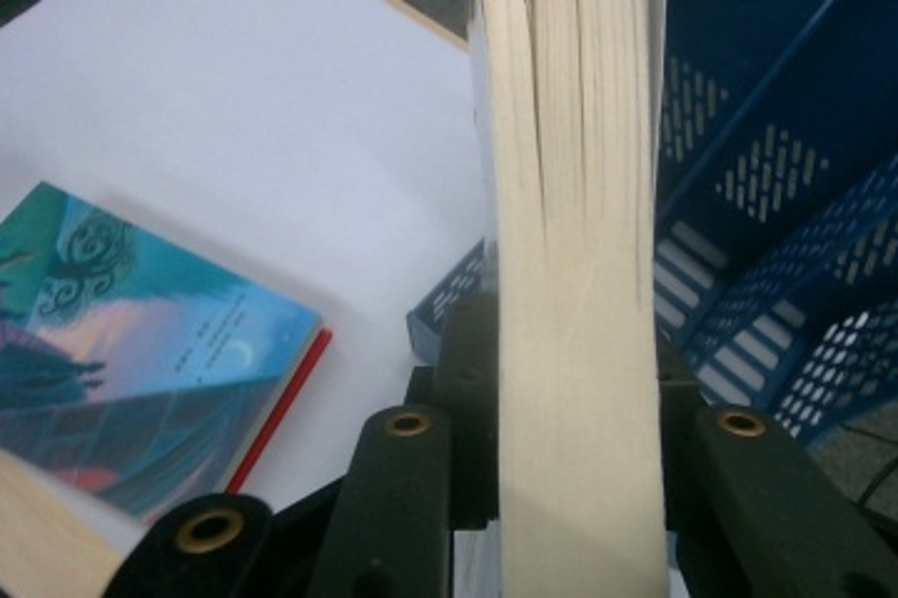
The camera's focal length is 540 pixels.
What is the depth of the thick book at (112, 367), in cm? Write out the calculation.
Real span ≈ 16.8 cm
Edges: (58, 476), (174, 245)
Span in the image = sqrt((174 - 58)^2 + (476 - 245)^2) = 258 px
Distance = focal length * real span / span in the image = 540 * 16.8 / 258 = 35.2 cm
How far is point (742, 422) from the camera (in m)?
0.073
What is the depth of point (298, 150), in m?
0.482
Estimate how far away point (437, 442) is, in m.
0.068
